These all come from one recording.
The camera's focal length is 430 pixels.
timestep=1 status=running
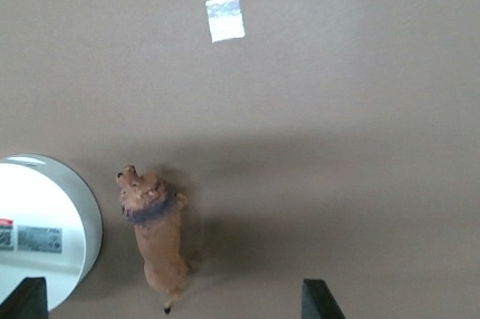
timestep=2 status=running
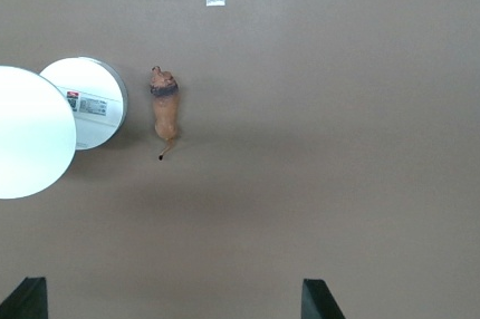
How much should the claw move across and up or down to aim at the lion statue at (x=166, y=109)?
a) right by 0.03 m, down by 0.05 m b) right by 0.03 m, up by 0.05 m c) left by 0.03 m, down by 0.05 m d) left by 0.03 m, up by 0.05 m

d

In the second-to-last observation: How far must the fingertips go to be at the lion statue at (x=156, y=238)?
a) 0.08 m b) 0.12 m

b

